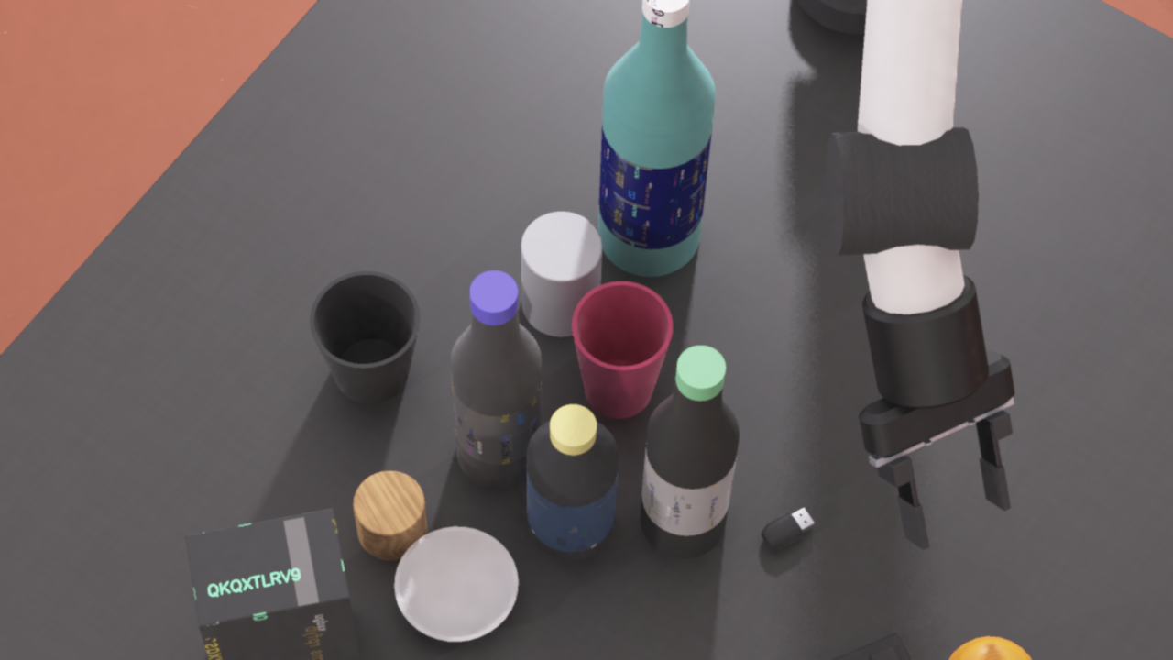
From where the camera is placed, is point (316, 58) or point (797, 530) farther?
point (316, 58)

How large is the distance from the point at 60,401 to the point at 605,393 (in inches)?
15.33

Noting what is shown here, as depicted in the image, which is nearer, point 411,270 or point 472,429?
point 472,429

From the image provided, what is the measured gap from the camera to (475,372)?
1.653m

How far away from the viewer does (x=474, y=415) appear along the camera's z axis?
1693 millimetres

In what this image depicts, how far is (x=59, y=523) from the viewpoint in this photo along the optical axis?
1.769 m

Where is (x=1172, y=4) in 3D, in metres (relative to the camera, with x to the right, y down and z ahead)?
(0.635, -0.353, 2.762)

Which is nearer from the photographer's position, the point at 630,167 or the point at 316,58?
the point at 630,167

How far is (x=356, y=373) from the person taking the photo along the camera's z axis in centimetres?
175.5

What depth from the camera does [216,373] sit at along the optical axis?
1.826 metres

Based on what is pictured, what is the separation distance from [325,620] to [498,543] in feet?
0.618

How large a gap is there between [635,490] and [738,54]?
37.9cm

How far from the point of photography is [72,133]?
2.662 m

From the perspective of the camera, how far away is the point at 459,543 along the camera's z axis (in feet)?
5.751

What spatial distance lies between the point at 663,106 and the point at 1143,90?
1.514 feet

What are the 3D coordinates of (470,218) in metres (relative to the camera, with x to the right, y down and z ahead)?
(-0.086, -0.083, 1.890)

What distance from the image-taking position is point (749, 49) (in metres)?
1.966
